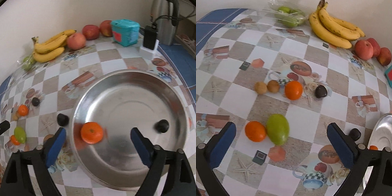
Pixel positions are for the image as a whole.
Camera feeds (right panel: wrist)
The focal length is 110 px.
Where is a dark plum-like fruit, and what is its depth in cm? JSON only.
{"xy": [321, 91], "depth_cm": 21.4}
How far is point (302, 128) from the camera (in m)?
0.20
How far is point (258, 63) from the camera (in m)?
0.26
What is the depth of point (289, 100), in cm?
22.2
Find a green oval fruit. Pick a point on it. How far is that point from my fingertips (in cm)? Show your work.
Where the fingertips would meet: at (280, 118), depth ≈ 13.1 cm
Green oval fruit: at (277, 129), depth ≈ 16.3 cm
Forward = object depth - fingertip depth = 16.3 - 13.1 = 3.2 cm
Right of the fingertips ≈ -0.4 cm
Down from the fingertips ≈ 2.6 cm
Total distance = √(forward² + right² + down²) = √(3.2² + (-0.4)² + 2.6²) = 4.1 cm
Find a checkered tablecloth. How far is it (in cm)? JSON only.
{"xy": [320, 52], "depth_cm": 28.5}
